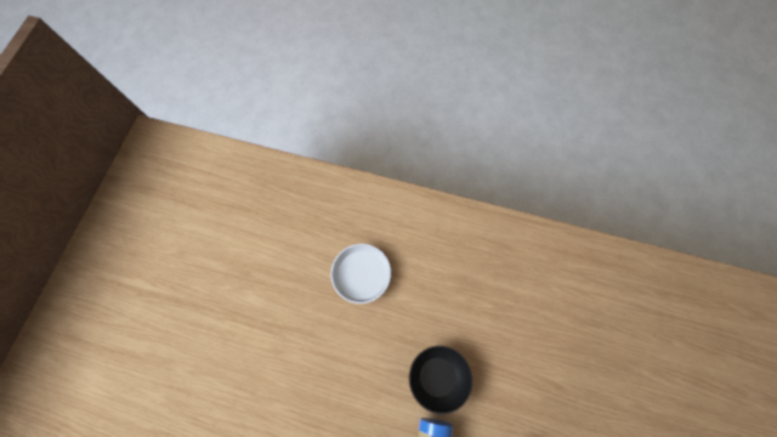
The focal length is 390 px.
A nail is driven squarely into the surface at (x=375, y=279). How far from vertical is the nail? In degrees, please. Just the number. 0
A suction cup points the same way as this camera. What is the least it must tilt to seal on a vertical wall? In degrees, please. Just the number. 72
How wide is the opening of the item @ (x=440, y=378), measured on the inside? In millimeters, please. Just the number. 95
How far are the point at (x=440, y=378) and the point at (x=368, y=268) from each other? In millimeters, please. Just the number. 216
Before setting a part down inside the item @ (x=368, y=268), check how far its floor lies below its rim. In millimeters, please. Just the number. 19
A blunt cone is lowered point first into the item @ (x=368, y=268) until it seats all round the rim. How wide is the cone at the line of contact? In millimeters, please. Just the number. 98
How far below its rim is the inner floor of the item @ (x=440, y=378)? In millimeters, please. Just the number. 35
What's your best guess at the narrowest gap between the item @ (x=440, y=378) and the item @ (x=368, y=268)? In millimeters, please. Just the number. 111
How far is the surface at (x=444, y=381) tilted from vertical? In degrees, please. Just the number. 90
